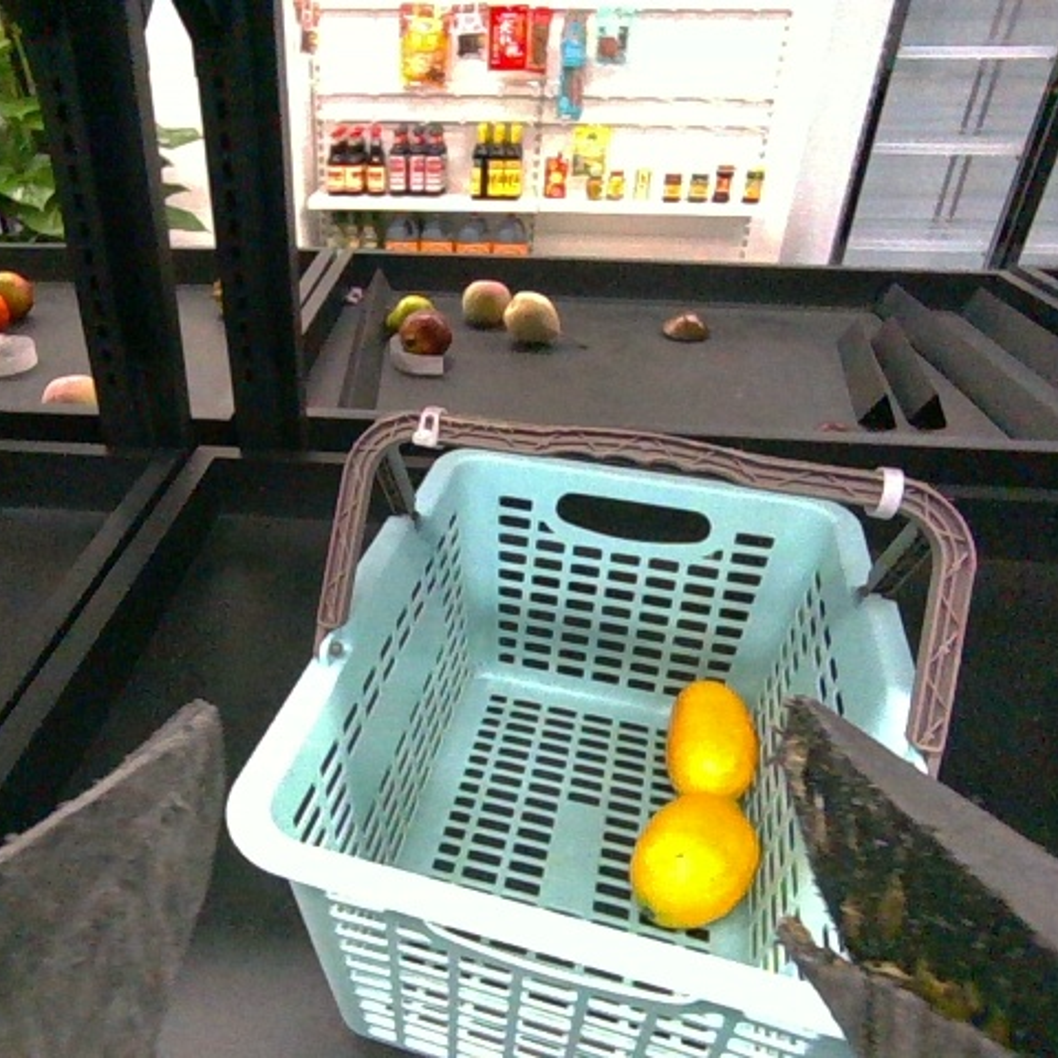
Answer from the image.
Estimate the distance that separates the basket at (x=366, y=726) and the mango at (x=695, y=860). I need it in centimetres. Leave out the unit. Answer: 20.8
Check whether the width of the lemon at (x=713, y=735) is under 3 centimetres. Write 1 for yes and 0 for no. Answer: 0
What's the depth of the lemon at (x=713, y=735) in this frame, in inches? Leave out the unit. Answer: 22.8
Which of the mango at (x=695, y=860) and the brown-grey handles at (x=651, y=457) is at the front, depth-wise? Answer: brown-grey handles
